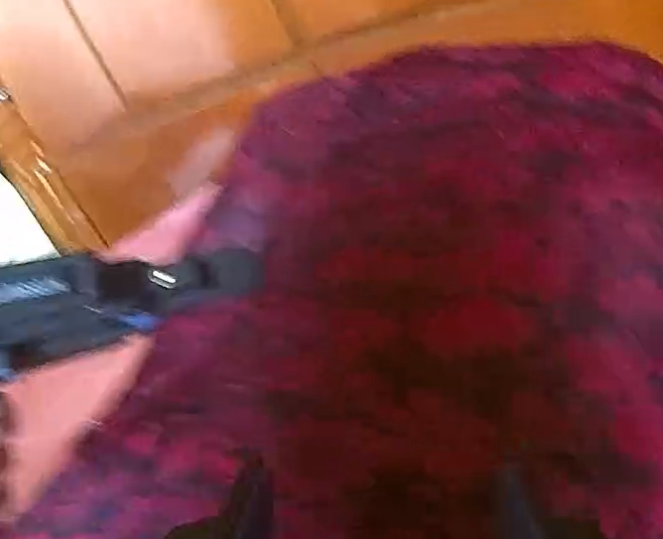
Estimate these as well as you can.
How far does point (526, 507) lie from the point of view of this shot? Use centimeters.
9.7 cm.
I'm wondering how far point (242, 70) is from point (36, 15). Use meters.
0.431 m.
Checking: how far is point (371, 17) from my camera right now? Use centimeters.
56.4 cm.
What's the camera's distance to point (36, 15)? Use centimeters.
84.7 cm.
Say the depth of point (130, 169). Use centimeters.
94.8 cm.
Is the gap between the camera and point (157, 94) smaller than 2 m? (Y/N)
Y.
